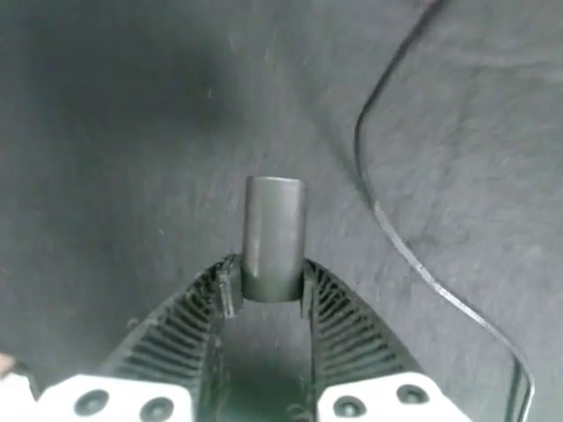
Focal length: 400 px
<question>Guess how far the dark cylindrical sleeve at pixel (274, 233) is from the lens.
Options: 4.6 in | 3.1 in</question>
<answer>4.6 in</answer>
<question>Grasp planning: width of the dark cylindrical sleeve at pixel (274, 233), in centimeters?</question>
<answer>1.9 cm.</answer>
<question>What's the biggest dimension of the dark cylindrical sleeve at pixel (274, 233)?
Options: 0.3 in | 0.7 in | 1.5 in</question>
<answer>1.5 in</answer>
